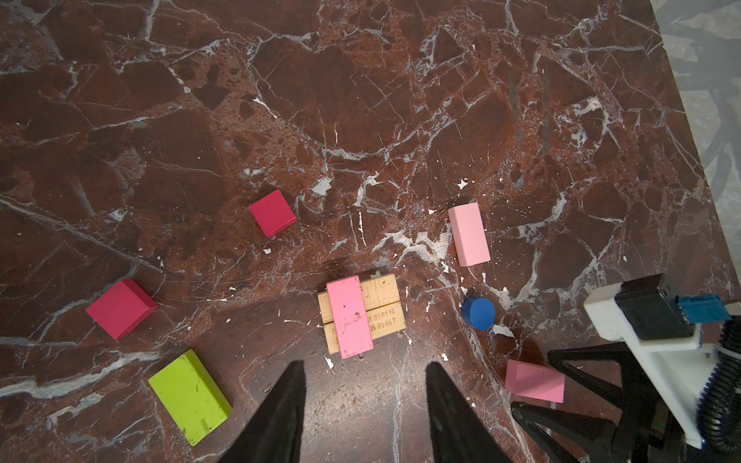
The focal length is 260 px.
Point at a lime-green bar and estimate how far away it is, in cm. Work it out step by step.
Pixel: (186, 389)
Edges: (169, 364), (213, 429)
Size in the image = √((213 − 169)² + (429 − 364)²) = 78 px
Actual size ≈ 5.9 cm
Depth = focal length × actual size / size in the image = 260 × 5.9 / 78 = 19.7 cm
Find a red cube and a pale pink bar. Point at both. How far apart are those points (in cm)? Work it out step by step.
Red cube: pixel (124, 306), depth ≈ 20.2 cm
Pale pink bar: pixel (472, 248), depth ≈ 27.3 cm
Offset in the image plane ≈ 30.0 cm
Depth offset = 27.3 − 20.2 = 7.1 cm
Distance = √(offset in the image plane² + depth offset²) = √(30.0² + 7.1²) = 30.8 cm
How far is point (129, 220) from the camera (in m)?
0.221
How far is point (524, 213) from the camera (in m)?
0.310
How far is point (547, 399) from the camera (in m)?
0.271
